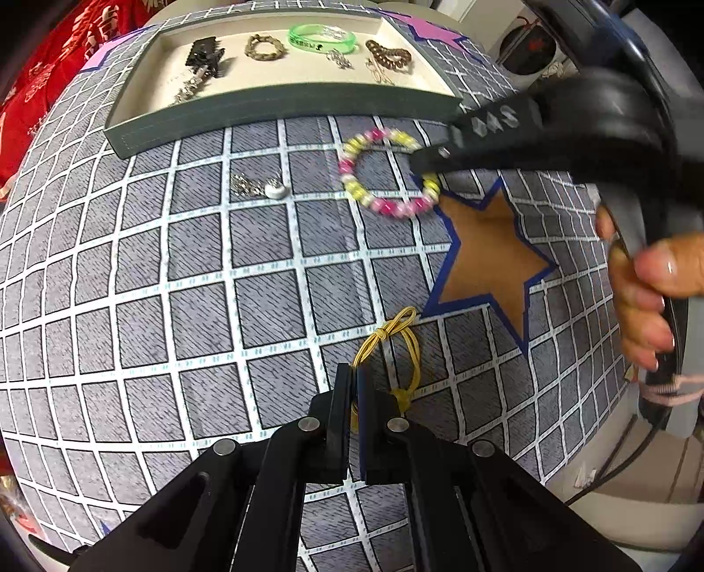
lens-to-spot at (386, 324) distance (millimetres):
133
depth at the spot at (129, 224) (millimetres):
107
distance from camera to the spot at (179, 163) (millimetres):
121
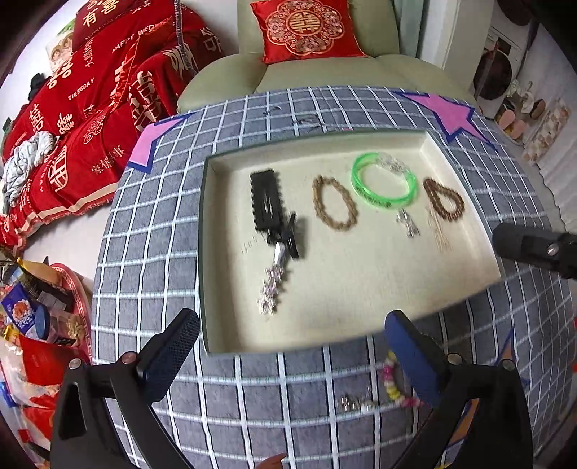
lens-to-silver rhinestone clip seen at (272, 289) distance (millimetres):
194
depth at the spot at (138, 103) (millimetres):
537
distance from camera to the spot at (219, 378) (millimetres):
168
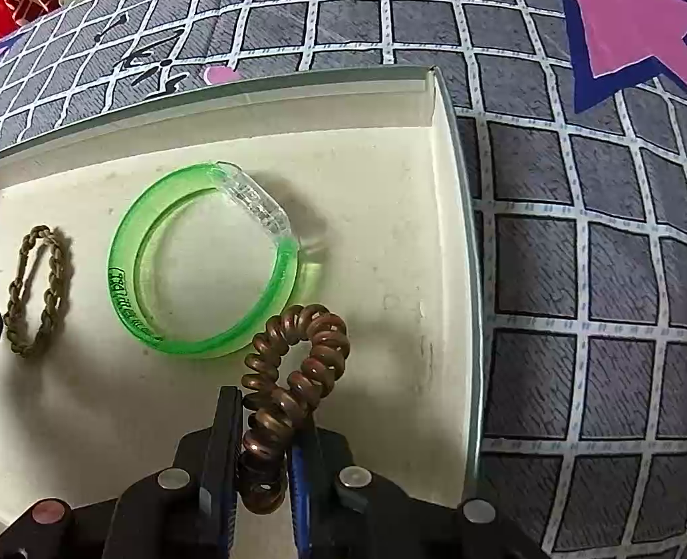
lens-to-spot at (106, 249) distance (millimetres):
162
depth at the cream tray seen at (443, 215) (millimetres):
147
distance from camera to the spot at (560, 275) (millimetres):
139
